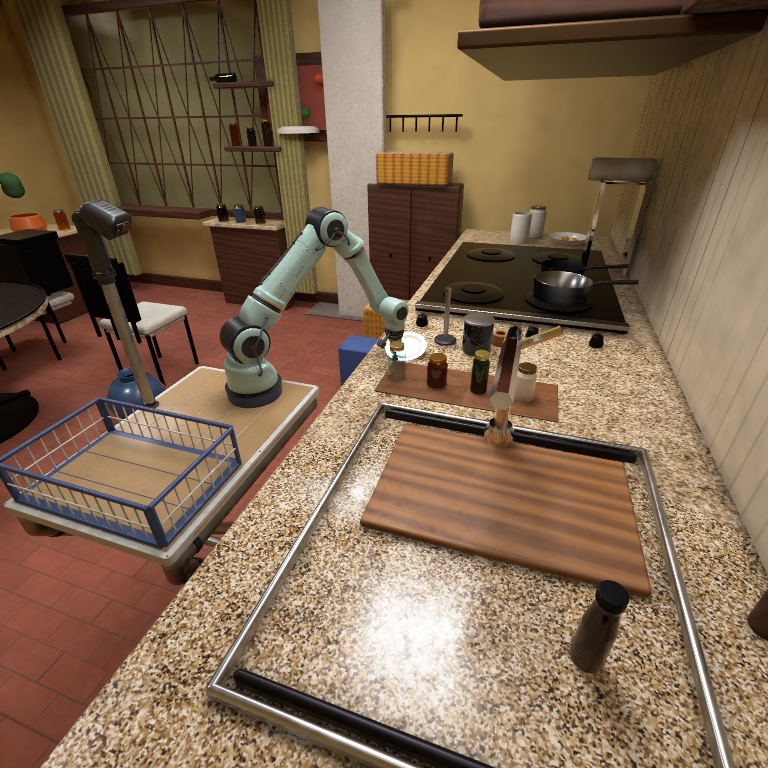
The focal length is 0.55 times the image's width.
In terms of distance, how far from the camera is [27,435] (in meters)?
2.81

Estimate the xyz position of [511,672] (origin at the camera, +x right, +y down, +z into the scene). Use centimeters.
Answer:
(20.8, 47.1, 71.3)

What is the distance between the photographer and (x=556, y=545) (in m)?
0.90

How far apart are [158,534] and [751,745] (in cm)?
103.0

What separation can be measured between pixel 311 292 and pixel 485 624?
3.98 metres

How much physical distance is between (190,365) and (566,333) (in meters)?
2.94

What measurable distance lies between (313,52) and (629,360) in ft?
11.54

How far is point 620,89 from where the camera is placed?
313.4cm

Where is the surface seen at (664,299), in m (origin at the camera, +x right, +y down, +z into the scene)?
(1.125, -0.339, 1.751)

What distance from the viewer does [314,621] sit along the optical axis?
0.79 metres

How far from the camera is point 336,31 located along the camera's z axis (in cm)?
323.7

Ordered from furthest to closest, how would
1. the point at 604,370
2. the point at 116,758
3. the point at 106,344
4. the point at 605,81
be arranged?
the point at 106,344 > the point at 605,81 > the point at 604,370 > the point at 116,758

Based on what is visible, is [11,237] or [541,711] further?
[11,237]

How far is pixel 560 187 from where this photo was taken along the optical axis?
139.87 inches

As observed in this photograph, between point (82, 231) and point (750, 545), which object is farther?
point (82, 231)

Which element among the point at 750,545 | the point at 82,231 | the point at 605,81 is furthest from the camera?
the point at 605,81

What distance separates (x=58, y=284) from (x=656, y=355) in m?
4.18

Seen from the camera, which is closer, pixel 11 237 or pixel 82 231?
pixel 82 231

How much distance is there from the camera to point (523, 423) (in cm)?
129.1

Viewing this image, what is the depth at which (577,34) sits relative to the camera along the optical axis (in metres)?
1.28

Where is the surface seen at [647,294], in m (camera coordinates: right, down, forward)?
(1.212, -0.412, 2.008)

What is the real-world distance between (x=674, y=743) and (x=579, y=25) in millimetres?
1691

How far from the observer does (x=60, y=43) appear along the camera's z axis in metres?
3.93
